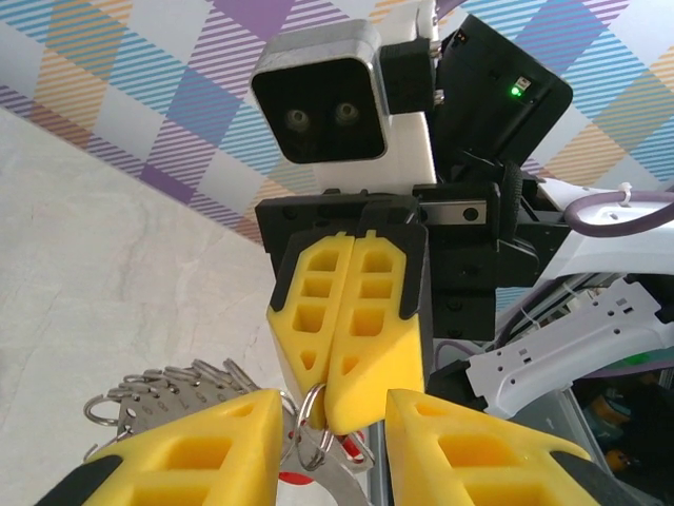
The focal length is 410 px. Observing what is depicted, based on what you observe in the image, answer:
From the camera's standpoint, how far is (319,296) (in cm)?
14.3

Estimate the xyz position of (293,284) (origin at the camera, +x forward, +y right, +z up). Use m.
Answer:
(0.143, -0.013, -0.010)

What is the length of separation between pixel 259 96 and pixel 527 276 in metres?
0.20

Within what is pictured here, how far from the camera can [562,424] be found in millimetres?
841

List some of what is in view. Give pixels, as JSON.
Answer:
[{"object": "small red-headed key", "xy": [303, 478]}]

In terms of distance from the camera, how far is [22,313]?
0.39 m

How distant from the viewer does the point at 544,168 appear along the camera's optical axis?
0.65 m

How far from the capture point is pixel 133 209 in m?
0.56

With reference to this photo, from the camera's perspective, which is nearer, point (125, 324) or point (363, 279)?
point (363, 279)

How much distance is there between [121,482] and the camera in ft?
0.19

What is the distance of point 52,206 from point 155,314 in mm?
184

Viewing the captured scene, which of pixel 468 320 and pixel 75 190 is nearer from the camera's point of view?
pixel 468 320

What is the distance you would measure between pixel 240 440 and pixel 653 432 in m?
2.76

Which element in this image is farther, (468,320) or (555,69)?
(555,69)

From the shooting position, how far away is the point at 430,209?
170 millimetres

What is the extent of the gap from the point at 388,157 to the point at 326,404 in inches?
3.89

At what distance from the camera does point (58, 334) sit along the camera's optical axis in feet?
1.28

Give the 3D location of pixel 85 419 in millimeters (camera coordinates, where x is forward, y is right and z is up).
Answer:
(356, -213, -143)
